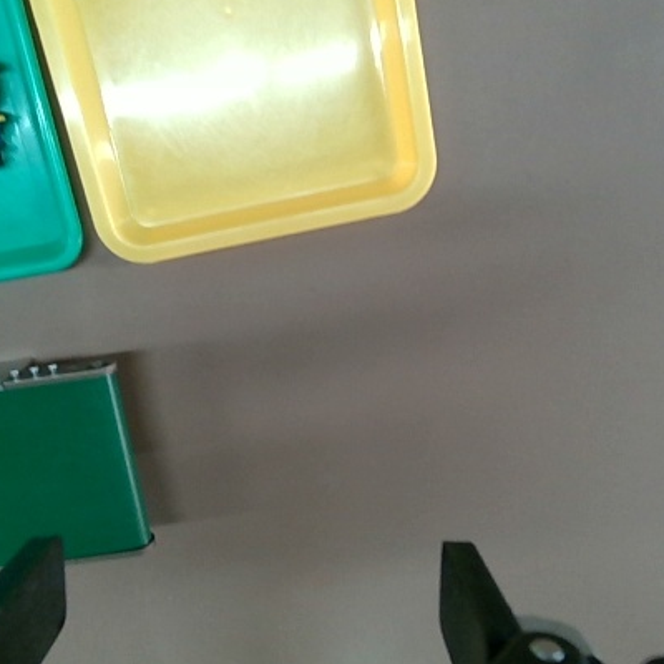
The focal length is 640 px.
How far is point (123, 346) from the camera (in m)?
0.54
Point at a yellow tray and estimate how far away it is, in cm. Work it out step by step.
Pixel: (236, 62)
Opposite edges: (59, 95), (418, 42)
Apparent size = √((418 - 59)² + (95 - 42)²) = 363 px
Real size ≈ 26.3 cm
Depth = focal length · real size / apparent size = 640 · 26.3 / 363 = 46.4 cm
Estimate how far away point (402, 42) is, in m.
0.46
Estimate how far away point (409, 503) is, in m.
0.59
